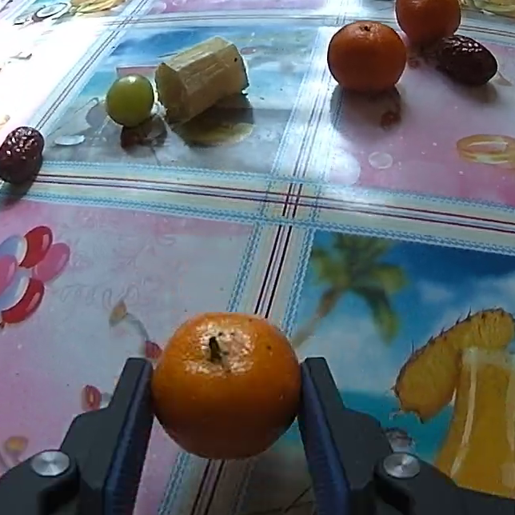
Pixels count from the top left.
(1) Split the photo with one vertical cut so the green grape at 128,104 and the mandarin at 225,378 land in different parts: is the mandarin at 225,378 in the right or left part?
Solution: right
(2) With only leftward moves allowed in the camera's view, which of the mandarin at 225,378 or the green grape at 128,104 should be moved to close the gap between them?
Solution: the mandarin
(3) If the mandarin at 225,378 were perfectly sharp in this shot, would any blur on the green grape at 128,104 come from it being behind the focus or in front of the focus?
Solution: behind the focus
